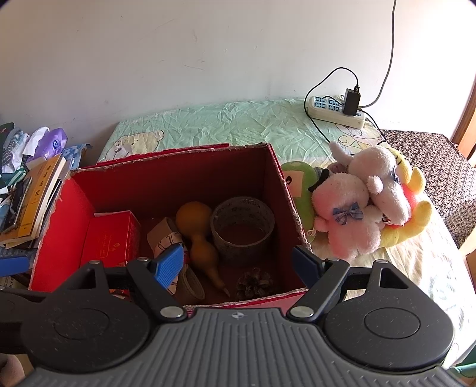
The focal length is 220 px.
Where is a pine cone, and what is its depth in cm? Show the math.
Location: (254, 282)
Edge pixels: (236, 286), (272, 280)
Apparent size = sqrt((272 - 236)^2 + (286 - 280)^2) = 36 px
True size: about 3.9 cm
Distance from the camera = focal length * true size / apparent size = 220 * 3.9 / 36 = 23.8 cm
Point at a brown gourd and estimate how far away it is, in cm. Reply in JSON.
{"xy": [197, 235], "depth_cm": 27.2}
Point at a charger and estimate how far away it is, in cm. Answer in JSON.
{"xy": [351, 102], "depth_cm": 45.1}
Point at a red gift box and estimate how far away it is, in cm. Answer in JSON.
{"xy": [110, 238], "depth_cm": 25.5}
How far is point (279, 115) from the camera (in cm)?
53.0
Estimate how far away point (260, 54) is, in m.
0.488
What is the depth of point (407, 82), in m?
0.552
